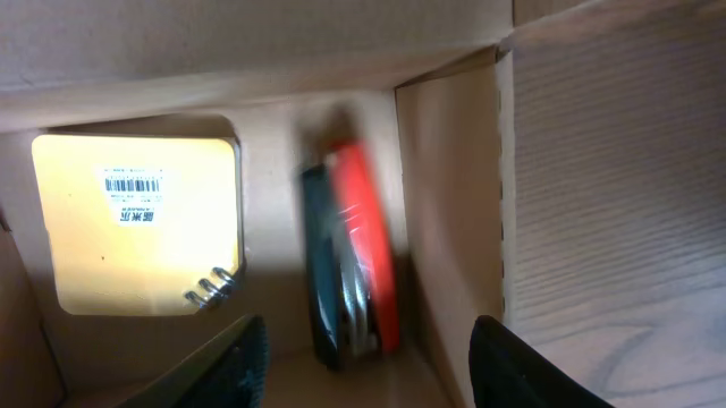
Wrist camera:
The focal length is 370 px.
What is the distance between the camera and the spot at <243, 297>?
7.2 inches
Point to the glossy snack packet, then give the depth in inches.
not in the image
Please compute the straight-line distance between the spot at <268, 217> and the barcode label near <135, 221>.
2.1 inches
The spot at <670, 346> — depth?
9.2 inches
